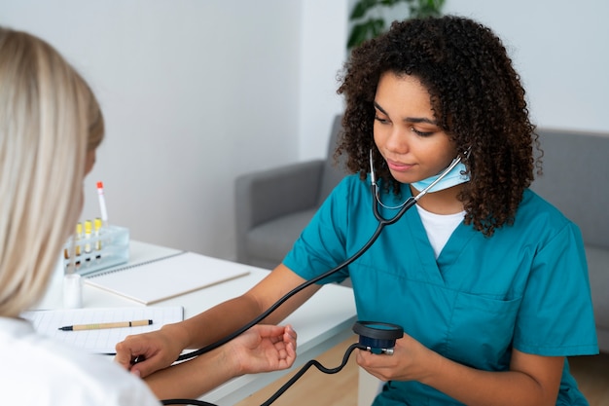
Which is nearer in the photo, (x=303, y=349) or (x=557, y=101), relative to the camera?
(x=303, y=349)

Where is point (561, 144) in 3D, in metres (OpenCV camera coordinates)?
(0.94, -0.21, 2.60)

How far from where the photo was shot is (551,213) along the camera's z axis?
3.68ft

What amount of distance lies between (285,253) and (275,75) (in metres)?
1.09

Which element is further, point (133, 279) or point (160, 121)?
point (160, 121)

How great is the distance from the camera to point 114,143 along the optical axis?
8.65ft

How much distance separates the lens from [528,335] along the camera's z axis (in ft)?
3.57

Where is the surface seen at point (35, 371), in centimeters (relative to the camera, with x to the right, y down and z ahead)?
(-21, 13, 55)

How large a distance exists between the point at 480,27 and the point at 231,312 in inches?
23.3

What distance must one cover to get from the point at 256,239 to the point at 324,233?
4.80ft

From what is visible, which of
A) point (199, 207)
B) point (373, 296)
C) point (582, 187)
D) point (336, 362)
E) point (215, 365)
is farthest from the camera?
point (199, 207)

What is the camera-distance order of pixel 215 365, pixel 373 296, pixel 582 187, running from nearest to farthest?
pixel 215 365 → pixel 373 296 → pixel 582 187

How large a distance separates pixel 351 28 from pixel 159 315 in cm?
260

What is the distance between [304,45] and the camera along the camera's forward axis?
3.50m

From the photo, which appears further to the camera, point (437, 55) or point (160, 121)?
point (160, 121)

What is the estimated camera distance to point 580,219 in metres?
2.57

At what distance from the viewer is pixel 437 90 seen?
1046 mm

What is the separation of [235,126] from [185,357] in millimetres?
2238

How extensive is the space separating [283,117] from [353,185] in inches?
87.8

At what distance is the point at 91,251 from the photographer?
148 centimetres

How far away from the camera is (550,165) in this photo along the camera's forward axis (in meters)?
2.61

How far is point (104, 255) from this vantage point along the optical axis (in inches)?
59.5

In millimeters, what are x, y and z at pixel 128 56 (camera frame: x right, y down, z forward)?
(-650, -540, 2645)
